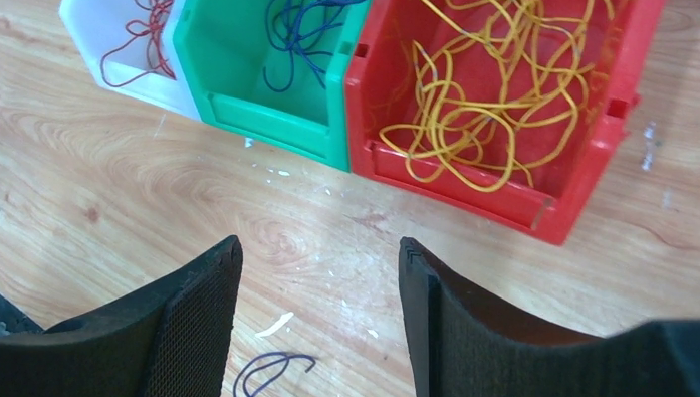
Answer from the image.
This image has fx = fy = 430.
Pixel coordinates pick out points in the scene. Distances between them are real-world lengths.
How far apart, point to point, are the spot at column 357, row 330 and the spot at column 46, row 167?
13.8 inches.
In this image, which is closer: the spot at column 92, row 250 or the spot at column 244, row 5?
The spot at column 244, row 5.
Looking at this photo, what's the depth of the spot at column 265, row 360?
11.8 inches.
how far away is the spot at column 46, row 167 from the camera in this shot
16.2 inches.
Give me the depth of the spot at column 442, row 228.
10.4 inches.
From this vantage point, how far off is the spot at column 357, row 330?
10.9 inches.
